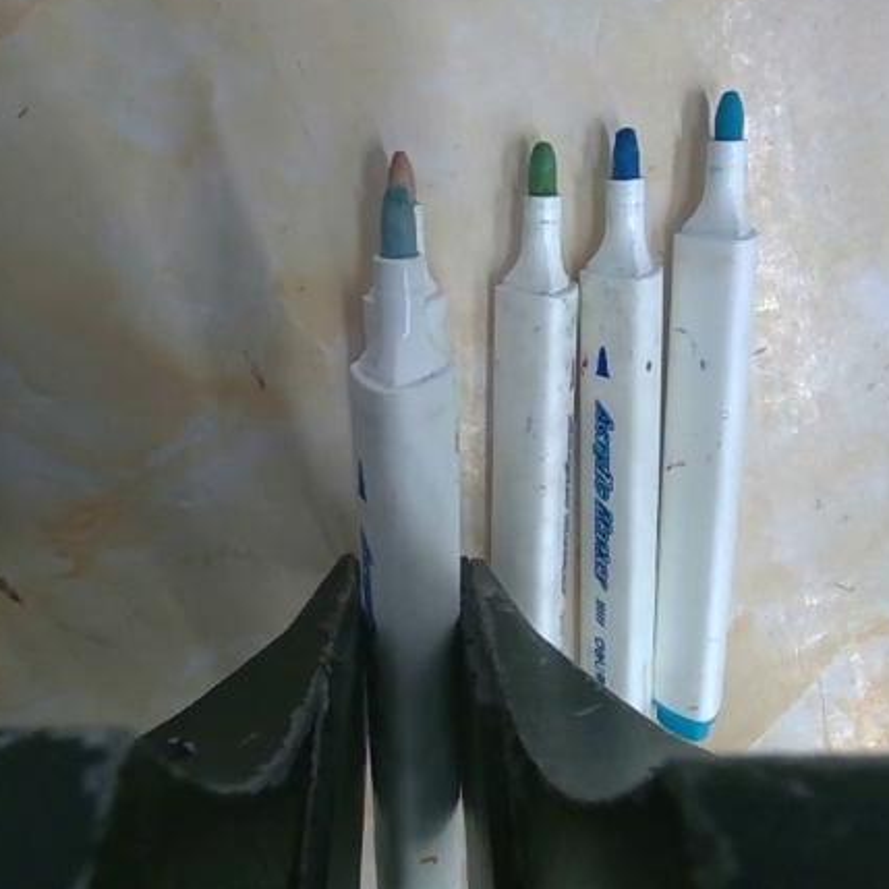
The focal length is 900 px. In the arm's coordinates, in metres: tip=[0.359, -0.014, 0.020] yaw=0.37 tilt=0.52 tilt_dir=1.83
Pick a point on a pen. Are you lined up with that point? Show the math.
Pen: at (713, 243)
Where the gripper would land: (414, 582)
Gap right in the image: about 0.043 m
Gap up in the image: about 0.055 m
Image right, in the arm's axes = (cos(yaw), sin(yaw)) = (cos(0.37), sin(0.37)) = (0.932, 0.362)
Image up, in the arm's axes = (-sin(yaw), cos(yaw)) = (-0.362, 0.932)
Move = gap right * image right + gap up * image up = 0.043 * (0.932, 0.362) + 0.055 * (-0.362, 0.932) = (0.020, 0.067) m
New position = tip + move = (0.359, -0.014) + (0.020, 0.067) = (0.379, 0.053) m
Length of the move = sqrt(0.020^2 + 0.067^2) = 0.070 m
Lined up (within 0.02 m)? 0.070 >= 0.02, so no
